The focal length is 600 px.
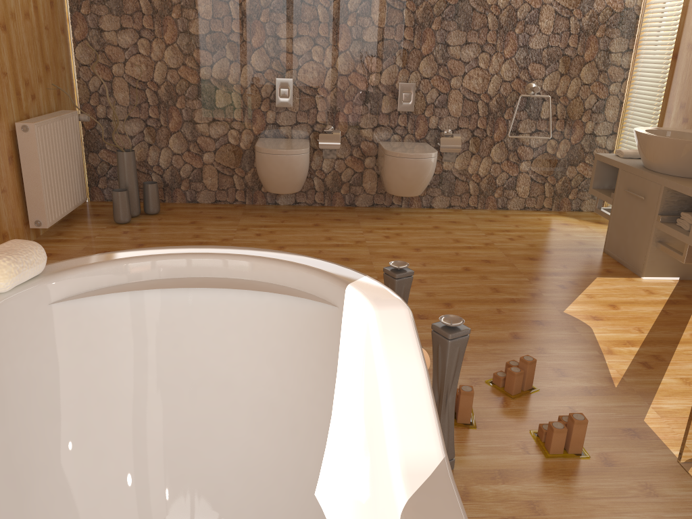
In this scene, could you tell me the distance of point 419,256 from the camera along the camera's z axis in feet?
11.7

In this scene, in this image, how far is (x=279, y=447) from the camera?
1417 millimetres

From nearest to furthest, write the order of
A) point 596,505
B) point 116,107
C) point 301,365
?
point 301,365
point 596,505
point 116,107

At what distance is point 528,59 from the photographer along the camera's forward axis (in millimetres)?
4317

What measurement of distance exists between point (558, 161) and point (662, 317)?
2001 mm

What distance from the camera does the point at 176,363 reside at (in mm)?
1431

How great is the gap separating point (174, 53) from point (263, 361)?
3338 mm

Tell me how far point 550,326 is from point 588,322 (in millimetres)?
201

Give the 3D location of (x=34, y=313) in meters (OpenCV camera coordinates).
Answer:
(-0.63, 0.11, 1.20)

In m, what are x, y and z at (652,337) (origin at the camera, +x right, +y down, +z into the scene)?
(1.36, 0.35, 2.66)

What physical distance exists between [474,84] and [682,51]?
1.32m

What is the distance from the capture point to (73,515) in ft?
4.23

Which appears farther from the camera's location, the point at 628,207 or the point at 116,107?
the point at 116,107

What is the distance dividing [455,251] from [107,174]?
2.59 metres

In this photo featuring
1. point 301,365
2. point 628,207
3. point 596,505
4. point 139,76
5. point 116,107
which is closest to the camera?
point 301,365

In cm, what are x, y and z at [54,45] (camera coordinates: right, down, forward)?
(-186, -137, 383)

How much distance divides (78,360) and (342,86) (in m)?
3.37

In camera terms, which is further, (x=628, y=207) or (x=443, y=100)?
(x=443, y=100)

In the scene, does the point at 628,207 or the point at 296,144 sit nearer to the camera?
the point at 628,207

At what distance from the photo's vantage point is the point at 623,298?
10.1 ft

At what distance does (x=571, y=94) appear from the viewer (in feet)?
14.5

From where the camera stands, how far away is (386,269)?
6.64 feet

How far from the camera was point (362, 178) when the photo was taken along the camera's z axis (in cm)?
453
